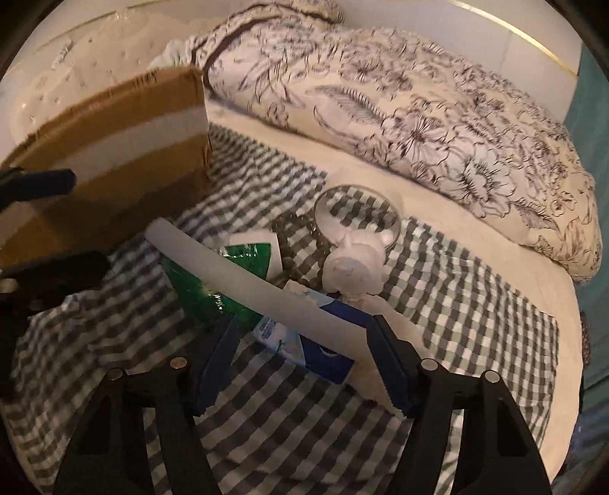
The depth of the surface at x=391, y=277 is 8.1in.
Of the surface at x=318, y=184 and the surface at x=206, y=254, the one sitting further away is the surface at x=318, y=184.
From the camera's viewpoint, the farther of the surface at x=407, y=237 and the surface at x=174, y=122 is the surface at x=407, y=237.
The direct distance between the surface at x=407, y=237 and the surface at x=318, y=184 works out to 5.2in.
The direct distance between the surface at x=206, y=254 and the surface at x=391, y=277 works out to 6.2in.
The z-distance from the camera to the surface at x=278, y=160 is 12.4in.
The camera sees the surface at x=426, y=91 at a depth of 10.7in.
